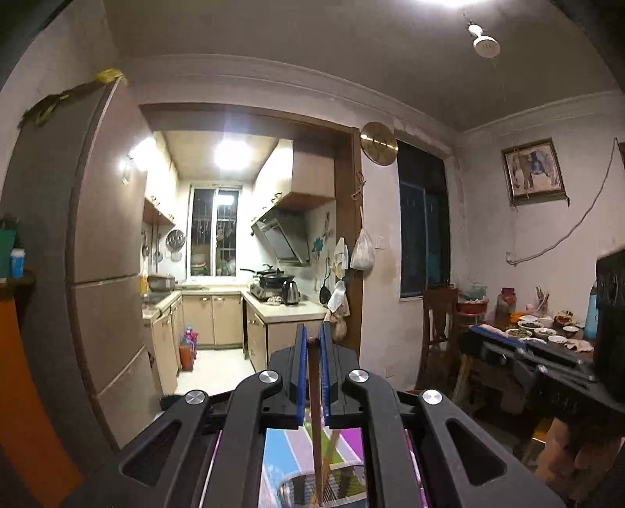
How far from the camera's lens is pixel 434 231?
2035 mm

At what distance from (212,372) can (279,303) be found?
1.110 metres

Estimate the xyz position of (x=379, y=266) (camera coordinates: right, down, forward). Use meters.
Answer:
(0.470, 0.000, 1.620)

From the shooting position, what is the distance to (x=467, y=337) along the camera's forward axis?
0.136 m

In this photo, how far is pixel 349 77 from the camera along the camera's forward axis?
1409mm

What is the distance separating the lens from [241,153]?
2.388 m

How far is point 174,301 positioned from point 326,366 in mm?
2540

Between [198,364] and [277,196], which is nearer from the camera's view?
[277,196]

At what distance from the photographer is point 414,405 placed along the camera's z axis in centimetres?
6.8

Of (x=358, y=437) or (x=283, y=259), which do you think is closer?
(x=358, y=437)

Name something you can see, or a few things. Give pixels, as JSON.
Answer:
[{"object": "perforated utensil holder", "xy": [332, 483]}, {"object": "single dark chopstick", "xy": [314, 410]}]

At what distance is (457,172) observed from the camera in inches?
80.89

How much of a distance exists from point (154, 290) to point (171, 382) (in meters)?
1.217

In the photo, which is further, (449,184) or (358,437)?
(449,184)

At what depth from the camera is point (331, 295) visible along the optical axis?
183.3 centimetres

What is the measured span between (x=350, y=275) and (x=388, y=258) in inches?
12.32

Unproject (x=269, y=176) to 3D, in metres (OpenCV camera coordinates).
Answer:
(-0.433, -0.913, 2.313)

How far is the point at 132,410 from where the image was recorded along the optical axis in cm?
63.3
